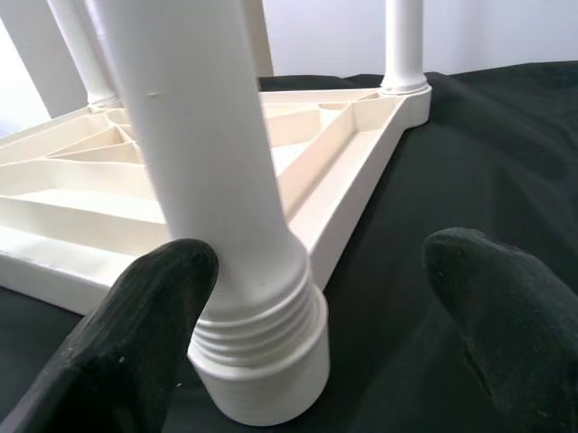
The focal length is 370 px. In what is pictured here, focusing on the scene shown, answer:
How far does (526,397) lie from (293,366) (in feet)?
0.212

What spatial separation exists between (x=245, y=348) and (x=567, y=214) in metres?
0.198

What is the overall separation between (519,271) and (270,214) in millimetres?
62

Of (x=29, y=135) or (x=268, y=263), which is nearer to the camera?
(x=268, y=263)

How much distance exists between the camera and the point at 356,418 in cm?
12.1

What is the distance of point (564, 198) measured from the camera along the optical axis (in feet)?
0.710

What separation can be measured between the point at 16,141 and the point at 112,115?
4.69 inches

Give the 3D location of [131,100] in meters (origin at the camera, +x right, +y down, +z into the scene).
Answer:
(-0.037, -0.026, 0.087)

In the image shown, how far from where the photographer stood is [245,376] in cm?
11.0

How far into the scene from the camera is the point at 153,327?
0.064m

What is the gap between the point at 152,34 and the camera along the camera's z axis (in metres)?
0.079

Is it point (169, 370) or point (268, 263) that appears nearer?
point (169, 370)

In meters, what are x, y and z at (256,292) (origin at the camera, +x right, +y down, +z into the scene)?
(-0.009, 0.024, 0.105)

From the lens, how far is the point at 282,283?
108mm

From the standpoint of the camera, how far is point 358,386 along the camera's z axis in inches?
5.10

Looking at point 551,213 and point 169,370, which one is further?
point 551,213

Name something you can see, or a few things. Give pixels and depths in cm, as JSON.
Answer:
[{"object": "leg", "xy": [226, 198], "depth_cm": 9.6}]

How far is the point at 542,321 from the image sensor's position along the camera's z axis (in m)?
0.060
